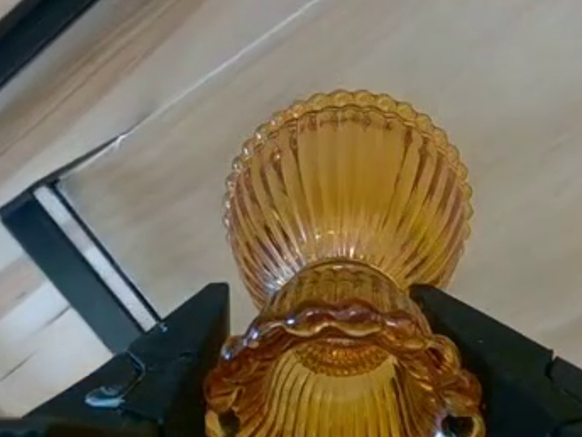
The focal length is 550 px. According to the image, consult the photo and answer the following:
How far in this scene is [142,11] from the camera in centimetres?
27.9

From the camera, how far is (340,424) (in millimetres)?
84

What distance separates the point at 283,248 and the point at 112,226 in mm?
78

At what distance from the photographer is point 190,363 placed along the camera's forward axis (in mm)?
74

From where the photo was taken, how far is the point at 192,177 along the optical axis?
158mm

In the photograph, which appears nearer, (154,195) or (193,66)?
(154,195)

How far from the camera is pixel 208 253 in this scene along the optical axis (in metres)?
0.165

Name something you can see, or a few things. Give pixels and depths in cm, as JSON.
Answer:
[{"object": "amber holder", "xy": [342, 309], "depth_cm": 7.7}]

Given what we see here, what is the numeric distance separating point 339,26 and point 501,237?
81 millimetres

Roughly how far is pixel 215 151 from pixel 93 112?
0.164 m

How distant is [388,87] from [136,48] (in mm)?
177

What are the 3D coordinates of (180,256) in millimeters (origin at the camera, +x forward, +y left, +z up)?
(165, 34, -12)

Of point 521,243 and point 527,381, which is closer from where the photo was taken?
point 527,381

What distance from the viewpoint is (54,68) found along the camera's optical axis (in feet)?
0.926

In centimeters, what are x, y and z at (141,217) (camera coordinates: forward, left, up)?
(16.1, 4.4, 0.0)

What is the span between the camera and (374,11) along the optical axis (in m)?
0.148

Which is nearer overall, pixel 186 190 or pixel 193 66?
pixel 186 190

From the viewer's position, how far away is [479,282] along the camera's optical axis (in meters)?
0.176
